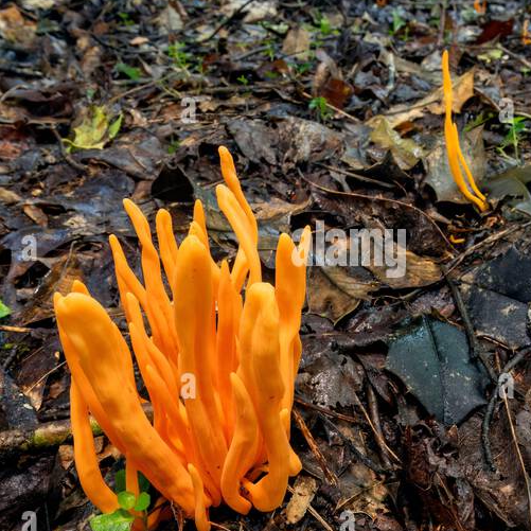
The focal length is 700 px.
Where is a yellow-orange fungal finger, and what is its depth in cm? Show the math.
Location: (198, 355)
Edge pixels: (188, 236), (212, 479)
Span in the image = √((212 − 188)² + (479 − 236)²) = 244 px
Real span ≈ 5.4 cm
Distance = focal length × real span / span in the image = 700 × 5.4 / 244 = 15.5 cm
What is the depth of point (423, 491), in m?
0.189
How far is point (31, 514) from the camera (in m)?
0.182
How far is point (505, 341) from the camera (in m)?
0.228
